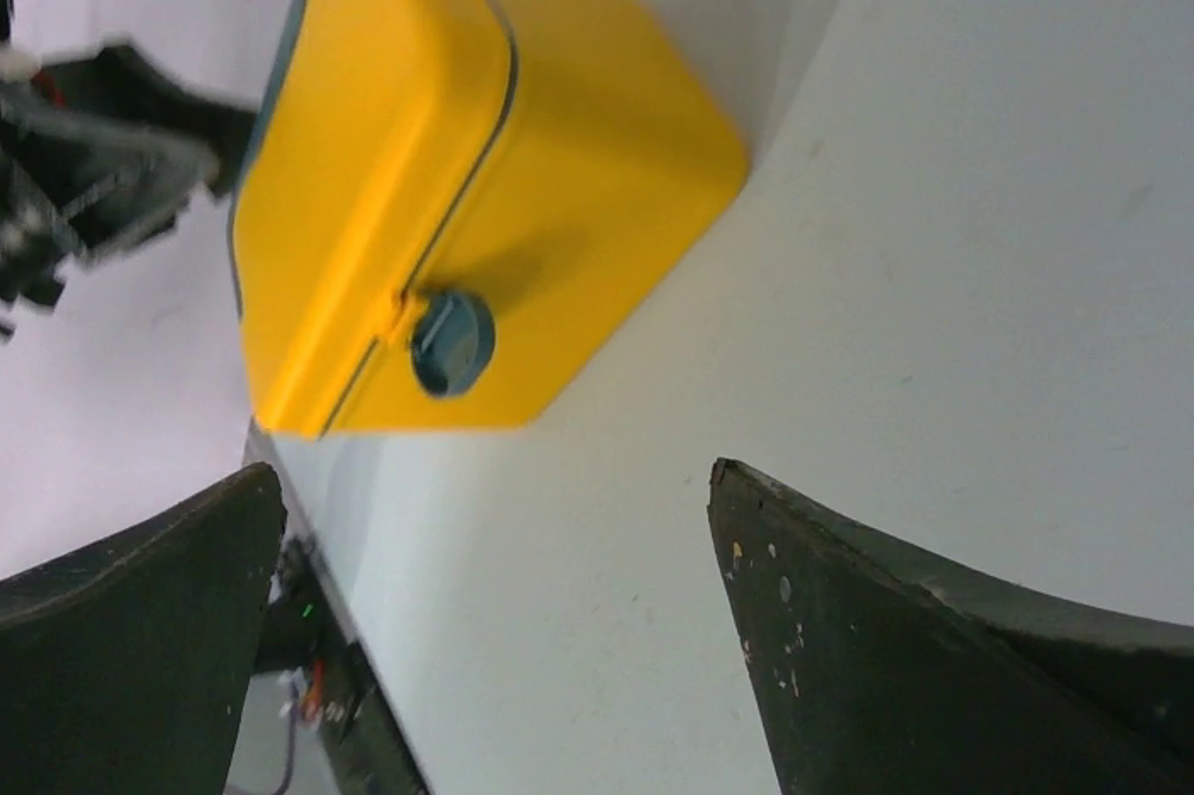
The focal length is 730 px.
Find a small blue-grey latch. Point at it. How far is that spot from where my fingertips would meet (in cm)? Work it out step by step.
Where the fingertips would meet: pixel (494, 474), depth ≈ 14.9 cm
Small blue-grey latch: pixel (452, 337), depth ≈ 28.5 cm
Forward = object depth − fingertip depth = 28.5 − 14.9 = 13.6 cm
Right of the fingertips ≈ -1.7 cm
Down from the fingertips ≈ -3.8 cm
Distance = √(forward² + right² + down²) = √(13.6² + (-1.7)² + (-3.8)²) = 14.2 cm
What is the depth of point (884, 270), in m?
0.254
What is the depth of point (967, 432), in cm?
22.9
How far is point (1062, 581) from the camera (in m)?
0.207
